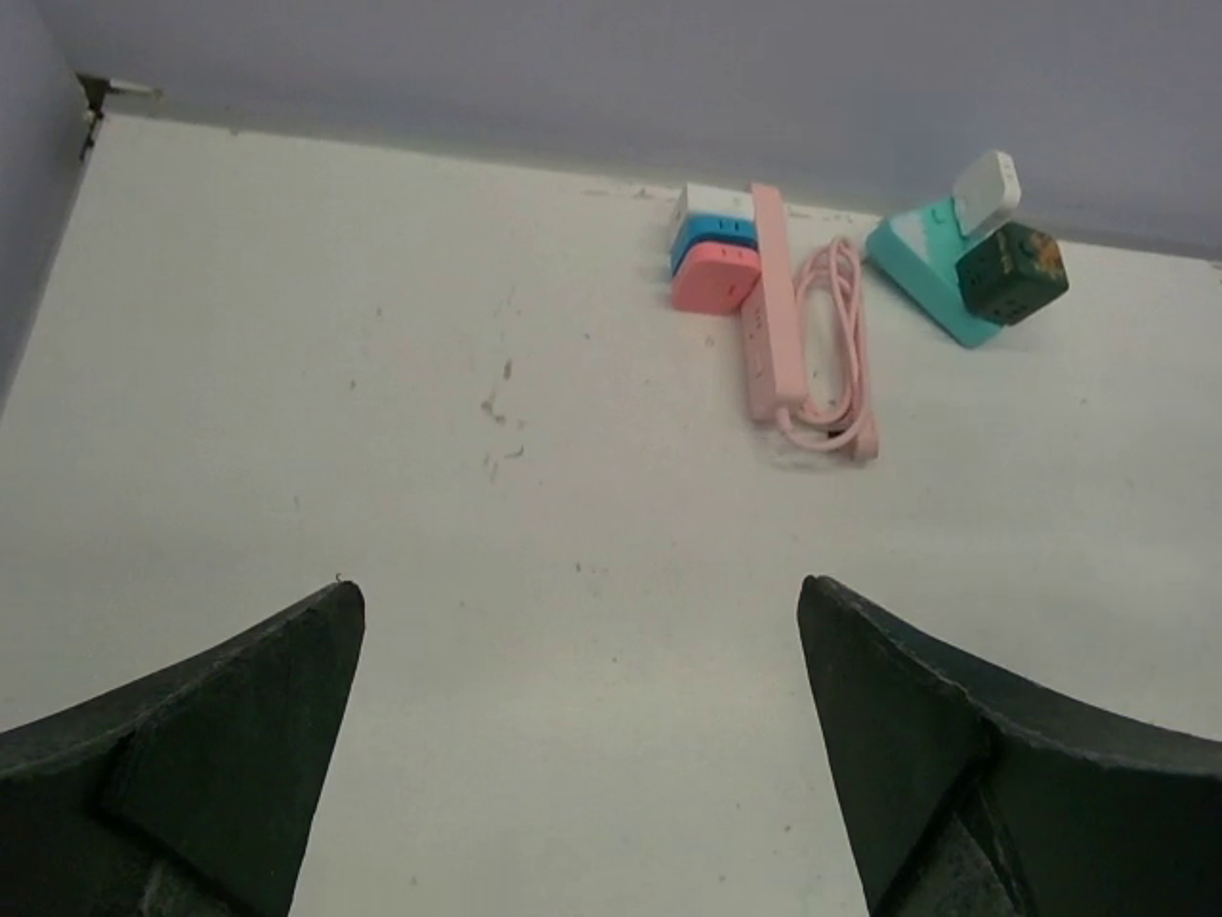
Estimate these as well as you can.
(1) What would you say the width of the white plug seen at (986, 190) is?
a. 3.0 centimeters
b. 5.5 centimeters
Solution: b
